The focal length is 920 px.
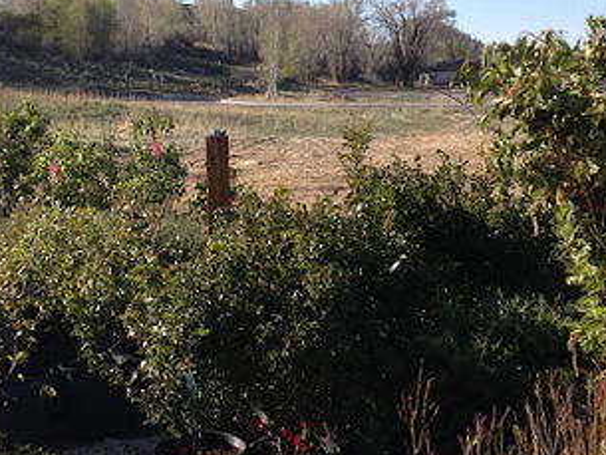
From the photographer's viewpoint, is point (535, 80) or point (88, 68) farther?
point (88, 68)

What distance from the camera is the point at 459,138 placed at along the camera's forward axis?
2565cm

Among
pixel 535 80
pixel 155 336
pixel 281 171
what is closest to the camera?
pixel 535 80

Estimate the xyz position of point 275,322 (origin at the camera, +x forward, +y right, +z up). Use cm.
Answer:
(350, -11, -36)

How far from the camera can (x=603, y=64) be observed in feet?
8.44

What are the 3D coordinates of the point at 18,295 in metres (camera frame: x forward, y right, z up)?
(4.41, -1.38, -0.33)

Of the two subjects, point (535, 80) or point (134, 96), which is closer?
point (535, 80)

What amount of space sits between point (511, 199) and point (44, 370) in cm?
266

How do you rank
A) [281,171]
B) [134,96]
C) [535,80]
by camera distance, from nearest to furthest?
[535,80] < [281,171] < [134,96]

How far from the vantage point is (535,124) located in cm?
249

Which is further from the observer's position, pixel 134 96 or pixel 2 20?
pixel 2 20

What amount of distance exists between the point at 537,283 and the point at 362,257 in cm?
142

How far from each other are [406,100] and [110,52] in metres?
32.7

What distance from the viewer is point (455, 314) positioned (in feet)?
12.8

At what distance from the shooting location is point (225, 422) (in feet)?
12.6

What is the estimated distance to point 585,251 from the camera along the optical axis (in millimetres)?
2616

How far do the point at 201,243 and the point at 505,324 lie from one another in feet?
5.82

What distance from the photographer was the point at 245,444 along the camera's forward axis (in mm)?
3686

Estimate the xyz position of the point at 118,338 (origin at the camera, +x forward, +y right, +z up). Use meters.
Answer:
(4.14, -0.84, -0.50)

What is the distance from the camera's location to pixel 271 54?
72.5m

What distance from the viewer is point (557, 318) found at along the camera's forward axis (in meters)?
3.86

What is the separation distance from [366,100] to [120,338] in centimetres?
4992

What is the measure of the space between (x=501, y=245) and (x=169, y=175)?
11.8 ft
